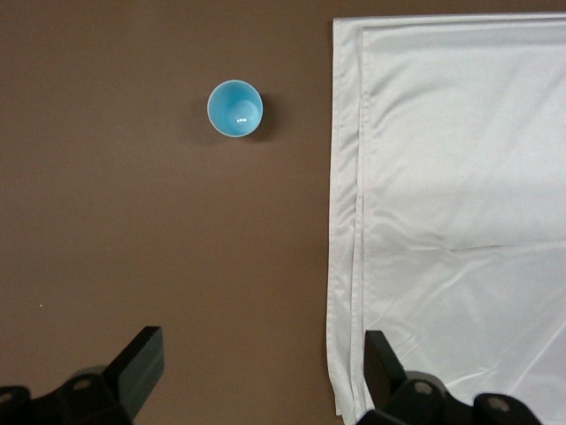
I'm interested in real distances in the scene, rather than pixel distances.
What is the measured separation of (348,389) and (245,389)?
0.185 metres

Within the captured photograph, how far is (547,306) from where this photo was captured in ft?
1.892

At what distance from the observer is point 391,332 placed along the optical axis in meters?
0.589

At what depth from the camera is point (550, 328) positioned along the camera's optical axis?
58.2cm

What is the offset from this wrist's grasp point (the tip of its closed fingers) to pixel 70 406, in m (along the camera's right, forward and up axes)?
(-0.050, -0.069, 0.009)

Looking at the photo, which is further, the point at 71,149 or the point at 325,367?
the point at 325,367

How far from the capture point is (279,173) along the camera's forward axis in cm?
55.5

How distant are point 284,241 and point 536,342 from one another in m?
0.470

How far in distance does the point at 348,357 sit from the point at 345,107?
421mm

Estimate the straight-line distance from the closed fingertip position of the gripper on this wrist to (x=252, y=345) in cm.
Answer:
47.0

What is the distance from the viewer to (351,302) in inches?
22.92

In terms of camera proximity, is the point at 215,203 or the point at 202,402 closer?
the point at 215,203

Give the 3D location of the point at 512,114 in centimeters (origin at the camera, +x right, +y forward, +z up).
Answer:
(35.5, 53.2, 15.9)

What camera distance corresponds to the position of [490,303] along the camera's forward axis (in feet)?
1.894

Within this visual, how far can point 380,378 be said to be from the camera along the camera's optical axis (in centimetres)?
12.4

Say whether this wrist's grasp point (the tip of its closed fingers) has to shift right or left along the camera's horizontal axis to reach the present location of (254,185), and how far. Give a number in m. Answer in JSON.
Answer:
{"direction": "left", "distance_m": 0.041}

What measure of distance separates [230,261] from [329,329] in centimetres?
20.7

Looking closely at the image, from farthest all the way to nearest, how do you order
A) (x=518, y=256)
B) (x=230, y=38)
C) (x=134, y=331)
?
1. (x=134, y=331)
2. (x=518, y=256)
3. (x=230, y=38)

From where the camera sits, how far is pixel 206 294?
1.928 feet

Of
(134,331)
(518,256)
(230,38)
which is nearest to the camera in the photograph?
(230,38)

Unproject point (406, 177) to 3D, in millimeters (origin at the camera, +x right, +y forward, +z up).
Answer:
(194, 550, 62)

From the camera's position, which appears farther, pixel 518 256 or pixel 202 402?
pixel 202 402

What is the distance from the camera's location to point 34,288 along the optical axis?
0.592 metres

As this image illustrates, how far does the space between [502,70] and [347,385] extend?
576mm

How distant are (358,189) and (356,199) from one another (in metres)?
0.017

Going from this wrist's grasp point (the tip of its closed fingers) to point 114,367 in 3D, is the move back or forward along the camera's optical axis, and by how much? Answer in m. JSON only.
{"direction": "back", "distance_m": 0.048}

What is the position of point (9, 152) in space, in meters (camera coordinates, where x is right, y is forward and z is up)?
(-0.453, 0.557, 0.104)
